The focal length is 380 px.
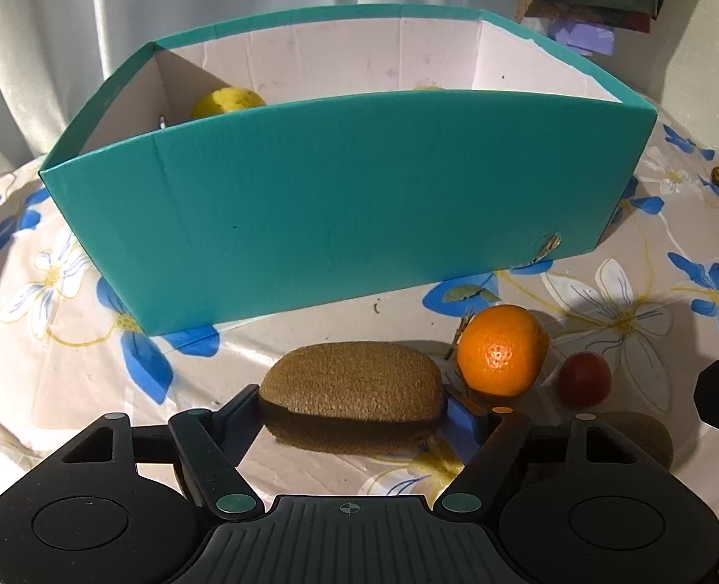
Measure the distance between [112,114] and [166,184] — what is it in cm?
10.7

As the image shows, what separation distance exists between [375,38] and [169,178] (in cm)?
24.6

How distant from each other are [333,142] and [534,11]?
0.461 m

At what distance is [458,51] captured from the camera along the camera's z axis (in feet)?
0.955

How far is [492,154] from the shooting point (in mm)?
142

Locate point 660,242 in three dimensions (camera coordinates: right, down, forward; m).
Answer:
(0.238, -0.041, 0.231)

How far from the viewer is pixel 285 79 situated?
283 mm

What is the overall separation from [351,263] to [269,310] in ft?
0.162

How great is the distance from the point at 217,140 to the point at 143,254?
0.062 m

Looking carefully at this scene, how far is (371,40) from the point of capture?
272 mm

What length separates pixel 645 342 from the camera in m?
0.178

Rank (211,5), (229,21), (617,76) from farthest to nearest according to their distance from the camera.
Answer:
(617,76) → (211,5) → (229,21)

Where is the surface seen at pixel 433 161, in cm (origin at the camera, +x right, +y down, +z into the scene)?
(2.8, -5.0, 13.9)

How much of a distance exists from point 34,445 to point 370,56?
0.370 metres

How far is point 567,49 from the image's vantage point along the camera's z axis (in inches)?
7.54

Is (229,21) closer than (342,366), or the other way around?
(342,366)

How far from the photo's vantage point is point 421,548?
50mm

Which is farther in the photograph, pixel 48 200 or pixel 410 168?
pixel 48 200

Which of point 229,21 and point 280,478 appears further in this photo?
point 229,21

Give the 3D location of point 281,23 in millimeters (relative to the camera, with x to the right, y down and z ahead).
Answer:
(-60, -213, 243)

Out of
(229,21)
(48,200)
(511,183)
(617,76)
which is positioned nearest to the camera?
(511,183)

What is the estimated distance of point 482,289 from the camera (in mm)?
201

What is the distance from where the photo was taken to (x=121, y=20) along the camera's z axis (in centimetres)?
27.8
